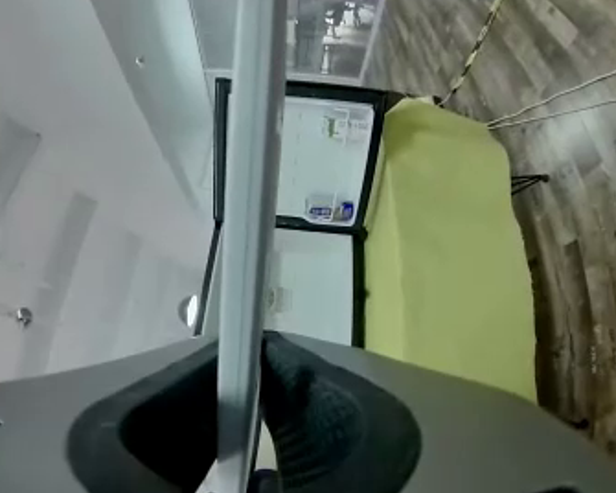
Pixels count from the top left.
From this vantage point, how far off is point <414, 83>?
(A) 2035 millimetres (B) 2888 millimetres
(A)
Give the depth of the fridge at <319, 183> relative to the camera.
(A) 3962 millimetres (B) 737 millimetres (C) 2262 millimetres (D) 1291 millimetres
(B)
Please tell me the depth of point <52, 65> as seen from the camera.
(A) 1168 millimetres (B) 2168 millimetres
(A)
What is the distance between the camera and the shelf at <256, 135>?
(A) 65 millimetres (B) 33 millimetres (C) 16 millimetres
(A)
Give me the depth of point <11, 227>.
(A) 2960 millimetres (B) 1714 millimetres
(B)
